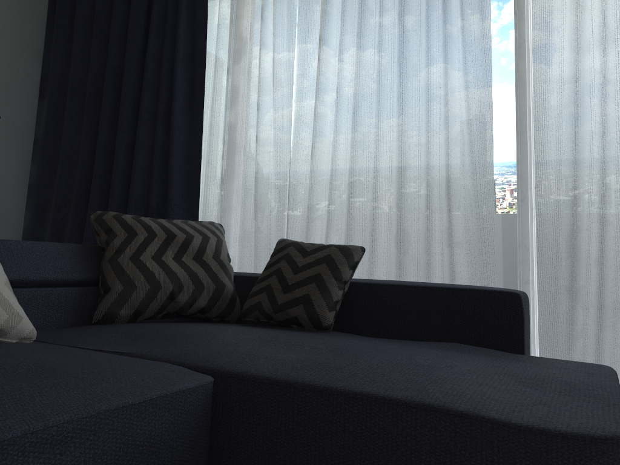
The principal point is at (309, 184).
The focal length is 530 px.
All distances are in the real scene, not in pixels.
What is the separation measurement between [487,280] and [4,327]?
1.93m

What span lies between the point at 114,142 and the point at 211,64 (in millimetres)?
890

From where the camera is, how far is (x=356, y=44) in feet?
9.57

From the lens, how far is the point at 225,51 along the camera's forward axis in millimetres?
3434

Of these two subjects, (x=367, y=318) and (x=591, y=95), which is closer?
(x=367, y=318)

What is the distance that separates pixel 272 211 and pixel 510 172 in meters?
1.30

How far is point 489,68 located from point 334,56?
0.88 m

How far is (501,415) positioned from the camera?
1.02 m

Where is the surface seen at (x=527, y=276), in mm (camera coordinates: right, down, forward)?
(995, 420, 2451)

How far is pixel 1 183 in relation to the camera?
3.81m

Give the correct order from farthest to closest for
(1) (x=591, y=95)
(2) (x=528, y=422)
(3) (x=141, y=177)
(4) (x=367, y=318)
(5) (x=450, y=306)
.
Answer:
1. (3) (x=141, y=177)
2. (1) (x=591, y=95)
3. (4) (x=367, y=318)
4. (5) (x=450, y=306)
5. (2) (x=528, y=422)

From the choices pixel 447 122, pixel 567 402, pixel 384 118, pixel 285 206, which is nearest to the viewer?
pixel 567 402

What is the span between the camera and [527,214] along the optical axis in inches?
98.0

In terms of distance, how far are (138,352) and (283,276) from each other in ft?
2.31

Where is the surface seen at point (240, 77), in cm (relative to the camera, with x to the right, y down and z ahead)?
(-43, -67, 333)

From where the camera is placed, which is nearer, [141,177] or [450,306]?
[450,306]

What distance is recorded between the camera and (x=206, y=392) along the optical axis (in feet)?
4.00

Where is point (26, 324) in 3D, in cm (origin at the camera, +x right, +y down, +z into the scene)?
(-78, 39, 148)

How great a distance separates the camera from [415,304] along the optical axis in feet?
6.37

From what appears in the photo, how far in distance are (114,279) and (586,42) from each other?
2.21 meters

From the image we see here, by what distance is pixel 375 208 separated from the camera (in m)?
2.75

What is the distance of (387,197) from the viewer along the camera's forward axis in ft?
9.12

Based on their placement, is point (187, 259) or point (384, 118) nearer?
point (187, 259)
